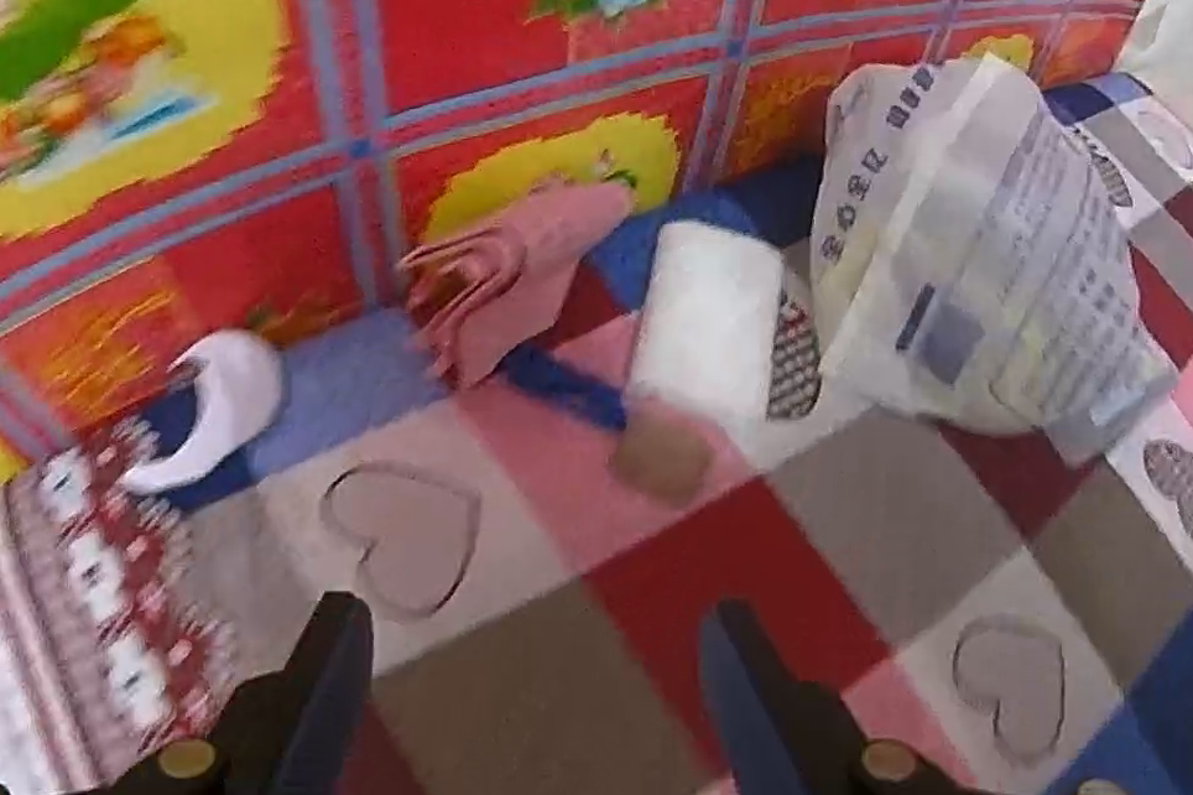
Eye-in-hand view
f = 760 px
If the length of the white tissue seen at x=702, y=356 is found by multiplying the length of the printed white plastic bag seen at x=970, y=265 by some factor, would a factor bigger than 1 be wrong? yes
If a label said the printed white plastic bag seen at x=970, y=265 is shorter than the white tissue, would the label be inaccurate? yes
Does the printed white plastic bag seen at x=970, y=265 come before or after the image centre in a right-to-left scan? before
